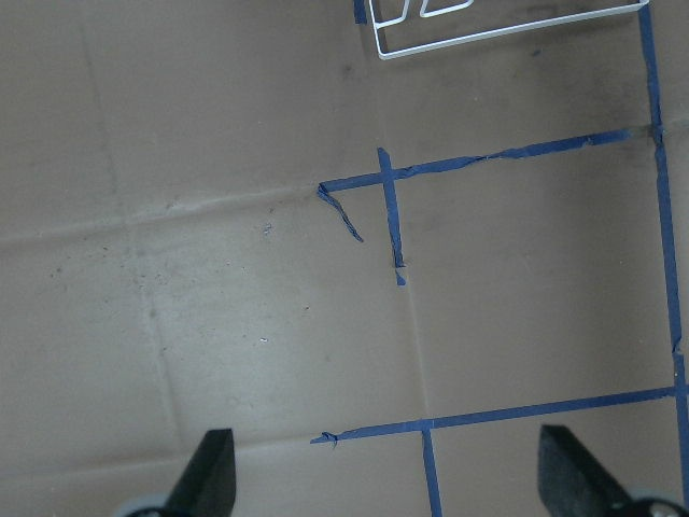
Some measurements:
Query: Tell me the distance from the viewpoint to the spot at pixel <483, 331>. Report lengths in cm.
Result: 47.3 centimeters
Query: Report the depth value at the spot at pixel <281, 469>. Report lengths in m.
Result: 0.504 meters
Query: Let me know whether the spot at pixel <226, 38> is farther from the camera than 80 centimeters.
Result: nope
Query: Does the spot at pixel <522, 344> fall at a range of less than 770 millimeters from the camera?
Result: yep
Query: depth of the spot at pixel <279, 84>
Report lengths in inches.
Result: 17.9 inches
